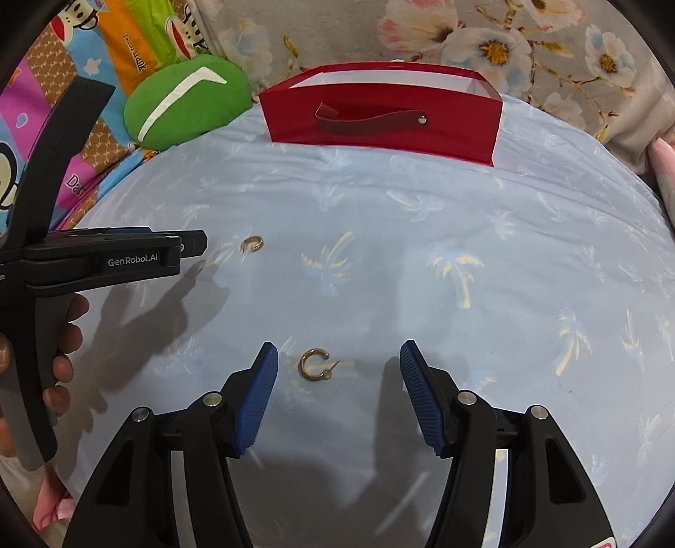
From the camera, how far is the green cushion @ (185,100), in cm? 45.4 centimetres
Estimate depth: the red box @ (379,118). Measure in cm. 25.7 centimetres
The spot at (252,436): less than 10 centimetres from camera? Yes
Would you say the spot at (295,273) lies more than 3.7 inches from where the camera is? Yes
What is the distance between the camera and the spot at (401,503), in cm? 8.4 centimetres
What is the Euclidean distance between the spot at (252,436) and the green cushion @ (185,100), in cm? 73.4 centimetres
